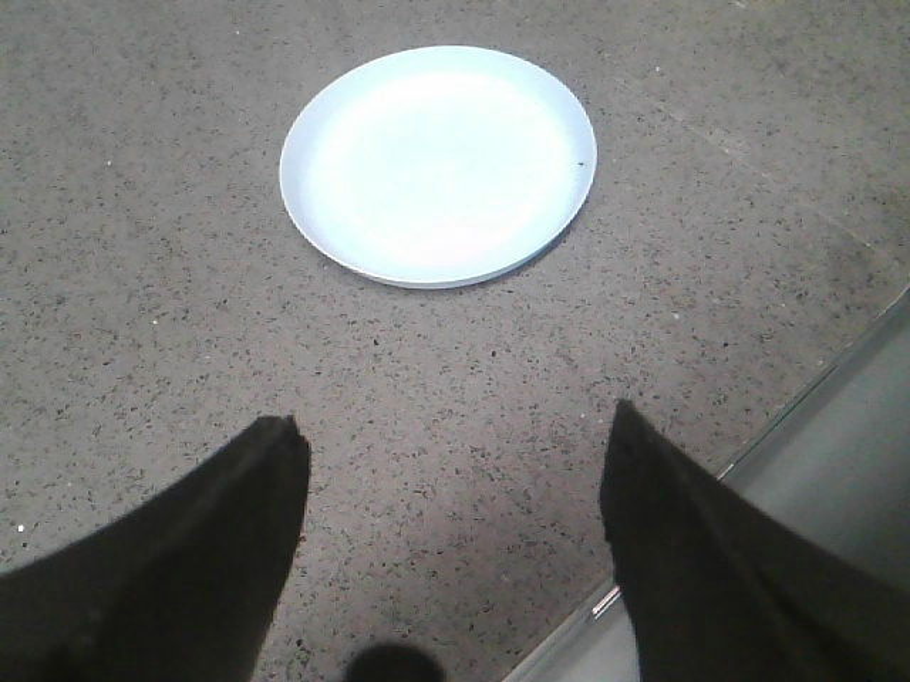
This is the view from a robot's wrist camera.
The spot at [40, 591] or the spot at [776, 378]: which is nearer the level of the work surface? the spot at [776, 378]
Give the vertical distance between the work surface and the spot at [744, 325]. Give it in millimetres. 0 mm
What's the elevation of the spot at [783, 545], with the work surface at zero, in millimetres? 231 mm
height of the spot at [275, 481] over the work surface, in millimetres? 215 mm
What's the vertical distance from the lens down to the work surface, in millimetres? 314 mm
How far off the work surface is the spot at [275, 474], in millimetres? 215 mm
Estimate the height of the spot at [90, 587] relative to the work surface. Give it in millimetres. 245 mm
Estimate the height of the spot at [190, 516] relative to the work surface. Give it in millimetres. 234 mm
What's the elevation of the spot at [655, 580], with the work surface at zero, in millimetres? 210 mm
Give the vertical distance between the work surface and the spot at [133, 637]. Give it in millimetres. 241 mm
